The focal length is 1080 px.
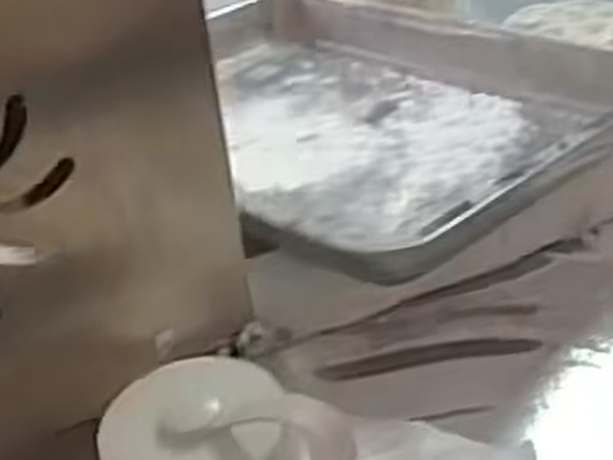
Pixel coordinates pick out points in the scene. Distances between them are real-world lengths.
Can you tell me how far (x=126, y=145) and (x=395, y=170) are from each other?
299 mm

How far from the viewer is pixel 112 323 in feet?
1.948

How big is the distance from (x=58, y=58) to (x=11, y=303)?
12.1cm

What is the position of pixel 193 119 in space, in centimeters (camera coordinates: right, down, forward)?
(-5.5, -5.5, 54.4)

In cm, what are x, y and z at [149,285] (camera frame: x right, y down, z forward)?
(-8.1, 2.9, 59.0)

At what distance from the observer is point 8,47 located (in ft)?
1.541

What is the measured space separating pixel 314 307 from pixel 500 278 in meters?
0.134

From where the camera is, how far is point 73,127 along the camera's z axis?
0.507m

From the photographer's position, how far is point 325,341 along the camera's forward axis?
711 millimetres

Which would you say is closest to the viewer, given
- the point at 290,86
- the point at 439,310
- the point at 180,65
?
the point at 180,65

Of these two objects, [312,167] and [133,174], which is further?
[312,167]

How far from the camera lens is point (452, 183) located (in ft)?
2.482

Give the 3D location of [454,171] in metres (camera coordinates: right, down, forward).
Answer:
(0.107, -0.042, 0.769)

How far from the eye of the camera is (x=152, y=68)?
0.517m

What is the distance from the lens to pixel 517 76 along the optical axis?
866 millimetres

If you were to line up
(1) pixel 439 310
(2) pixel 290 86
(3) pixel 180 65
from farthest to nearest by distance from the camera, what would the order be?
1. (2) pixel 290 86
2. (1) pixel 439 310
3. (3) pixel 180 65

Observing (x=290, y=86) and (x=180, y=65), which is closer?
(x=180, y=65)

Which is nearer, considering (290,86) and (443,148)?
(443,148)

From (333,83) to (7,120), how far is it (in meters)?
0.495

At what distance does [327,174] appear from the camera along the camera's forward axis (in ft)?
2.640

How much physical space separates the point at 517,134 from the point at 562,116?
4.1cm

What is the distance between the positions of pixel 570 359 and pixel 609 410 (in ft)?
0.153

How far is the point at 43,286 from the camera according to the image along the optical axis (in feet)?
1.757
